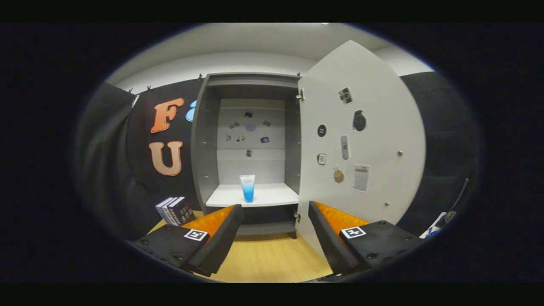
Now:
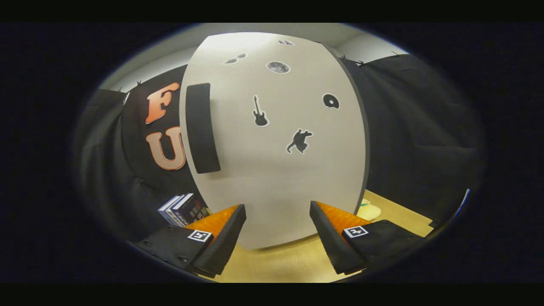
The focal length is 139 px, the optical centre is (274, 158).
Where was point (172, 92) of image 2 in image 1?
[177, 108]
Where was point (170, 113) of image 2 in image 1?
[173, 128]
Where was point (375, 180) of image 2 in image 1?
hidden
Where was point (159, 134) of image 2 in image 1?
[161, 144]
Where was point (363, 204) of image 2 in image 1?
hidden
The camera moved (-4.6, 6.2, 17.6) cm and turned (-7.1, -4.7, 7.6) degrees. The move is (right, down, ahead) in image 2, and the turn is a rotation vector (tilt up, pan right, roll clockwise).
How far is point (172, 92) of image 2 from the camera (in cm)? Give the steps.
Match in image 1: (177, 108)
Lens distortion: too large to triangulate
Depth by eye ≈ 65.4 cm
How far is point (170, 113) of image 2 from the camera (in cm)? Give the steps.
Match in image 1: (173, 128)
Lens distortion: too large to triangulate
Depth by eye ≈ 67.7 cm
